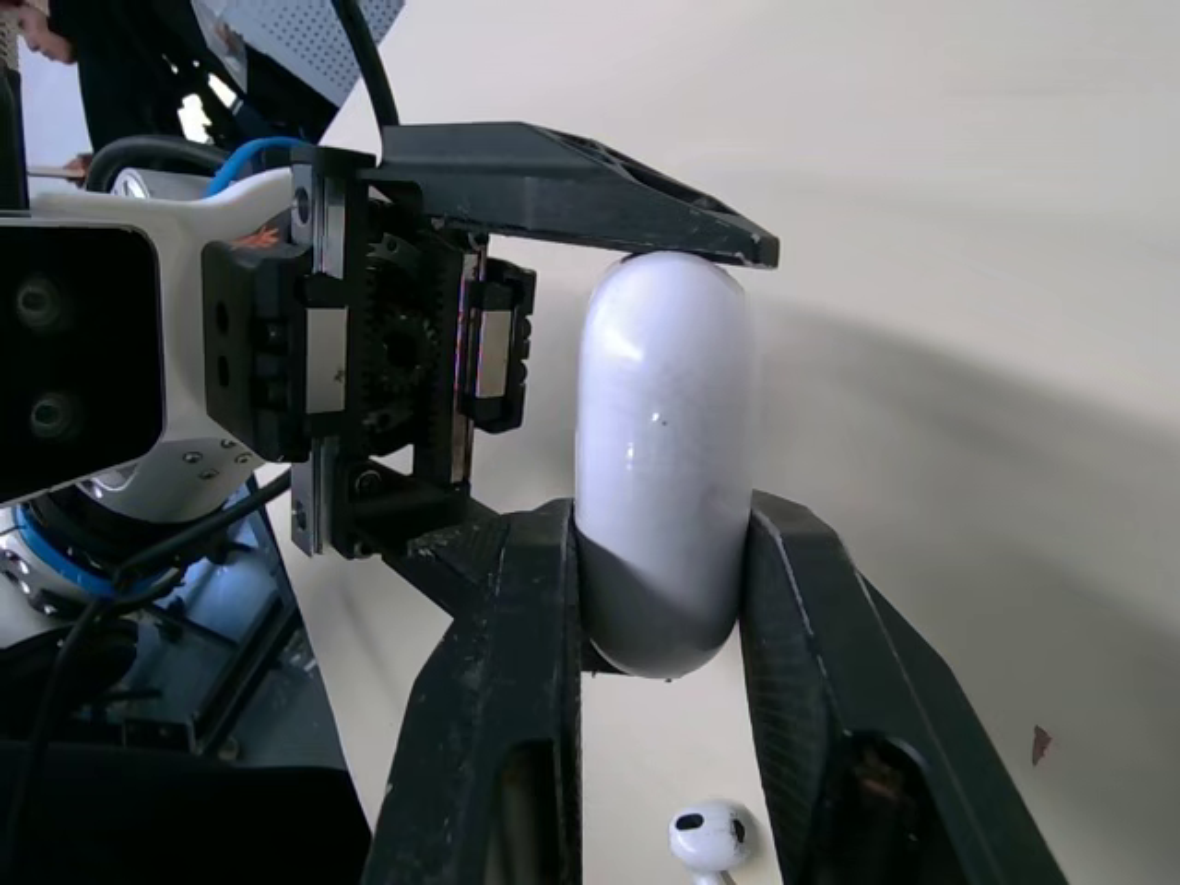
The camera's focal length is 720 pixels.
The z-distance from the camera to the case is 8 centimetres.
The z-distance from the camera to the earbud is 16 centimetres.
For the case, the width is 2 centimetres.
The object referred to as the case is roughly 5 centimetres long.
